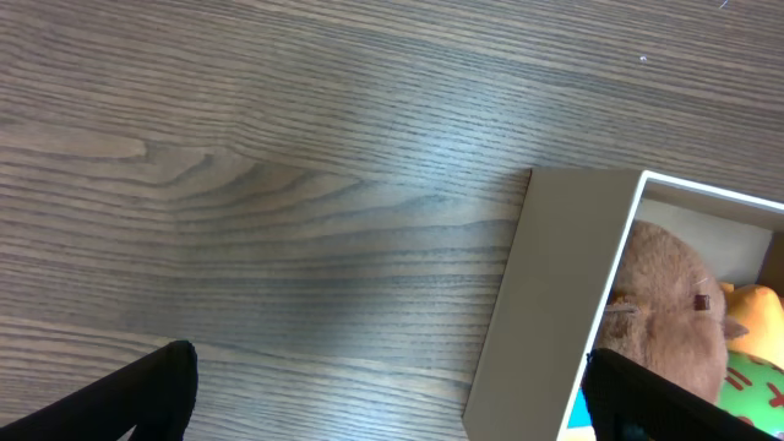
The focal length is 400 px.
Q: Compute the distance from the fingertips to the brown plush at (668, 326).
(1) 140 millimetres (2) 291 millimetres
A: 1
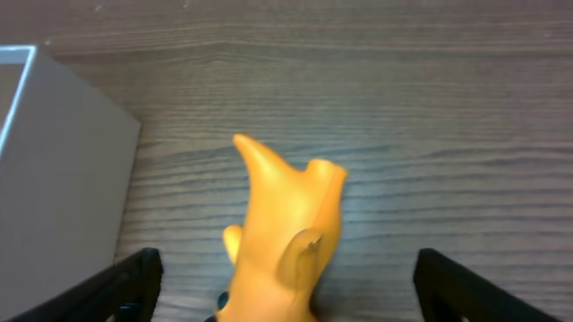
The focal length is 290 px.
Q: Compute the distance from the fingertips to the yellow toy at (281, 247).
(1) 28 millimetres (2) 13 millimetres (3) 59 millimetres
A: 3
